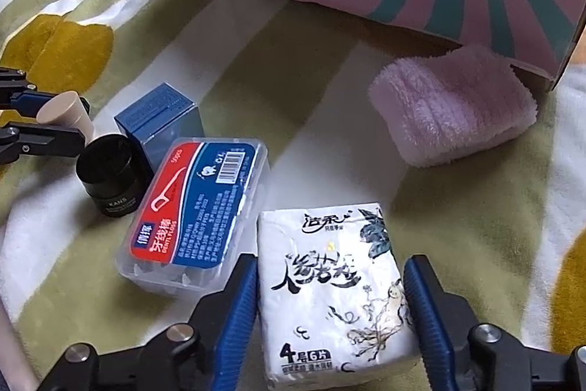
The white tissue pack: which way does the pink towel at (461, 103) have to move to get there, right or left?
Answer: left
The pink towel at (461, 103) stays put; to reach it, must the white tissue pack move farther from the camera or closer to it?
Answer: farther
Is the width of the white tissue pack too great for fingers that open to 70 mm? Write 1 for yes and 0 for no.
Answer: 0
